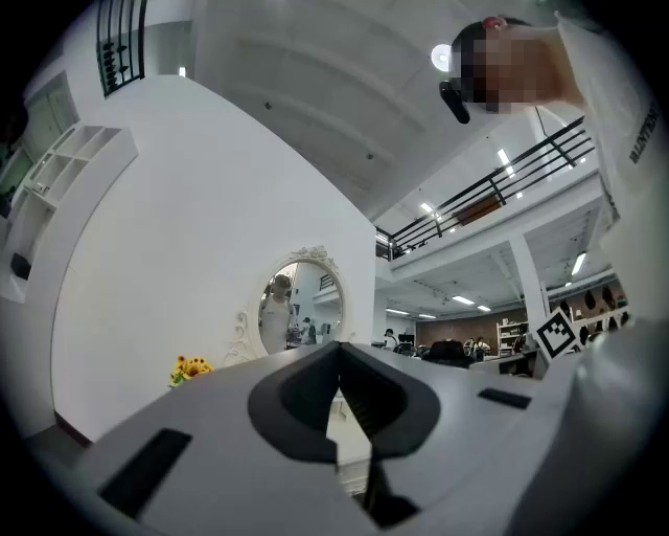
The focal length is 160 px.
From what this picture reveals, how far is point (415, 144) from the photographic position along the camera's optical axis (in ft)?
9.869

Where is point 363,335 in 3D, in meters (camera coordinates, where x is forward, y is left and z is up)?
(0.922, -0.160, -0.419)

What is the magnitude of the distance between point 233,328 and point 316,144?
4.542 m

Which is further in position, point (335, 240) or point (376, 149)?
point (376, 149)

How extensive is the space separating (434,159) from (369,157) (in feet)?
5.440

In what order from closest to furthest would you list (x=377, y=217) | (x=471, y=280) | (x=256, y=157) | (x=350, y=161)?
(x=256, y=157) → (x=471, y=280) → (x=350, y=161) → (x=377, y=217)

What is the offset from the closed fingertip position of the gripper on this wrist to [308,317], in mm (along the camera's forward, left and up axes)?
(710, 161, -216)

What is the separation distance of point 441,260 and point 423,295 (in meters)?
2.211

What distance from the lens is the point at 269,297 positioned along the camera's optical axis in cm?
73.7

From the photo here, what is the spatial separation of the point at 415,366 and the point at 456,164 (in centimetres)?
475.0

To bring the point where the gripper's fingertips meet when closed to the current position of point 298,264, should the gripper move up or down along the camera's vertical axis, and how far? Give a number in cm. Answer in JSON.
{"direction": "up", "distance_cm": 7.2}

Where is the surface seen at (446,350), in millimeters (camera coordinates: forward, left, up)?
(1252, -1065, -804)

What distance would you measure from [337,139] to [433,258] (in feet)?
11.819

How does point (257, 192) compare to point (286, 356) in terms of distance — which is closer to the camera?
point (286, 356)

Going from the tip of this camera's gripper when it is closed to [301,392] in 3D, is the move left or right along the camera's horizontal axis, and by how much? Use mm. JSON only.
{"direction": "left", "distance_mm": 26}

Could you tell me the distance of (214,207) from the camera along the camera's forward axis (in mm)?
698

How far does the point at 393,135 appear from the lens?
2.987m

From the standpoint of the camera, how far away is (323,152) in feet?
12.042

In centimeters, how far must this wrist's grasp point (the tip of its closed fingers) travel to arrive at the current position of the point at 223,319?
71.8

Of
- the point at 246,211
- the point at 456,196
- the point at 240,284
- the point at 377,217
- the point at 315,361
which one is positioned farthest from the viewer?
the point at 377,217

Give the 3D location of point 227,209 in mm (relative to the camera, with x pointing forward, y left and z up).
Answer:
(731, 599, 315)

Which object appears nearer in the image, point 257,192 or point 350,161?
point 257,192

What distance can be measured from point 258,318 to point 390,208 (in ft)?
15.641

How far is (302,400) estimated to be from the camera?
2.59 inches

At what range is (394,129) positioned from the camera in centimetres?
285.4

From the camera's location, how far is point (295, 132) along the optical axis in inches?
128.04

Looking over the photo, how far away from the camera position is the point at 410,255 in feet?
10.247
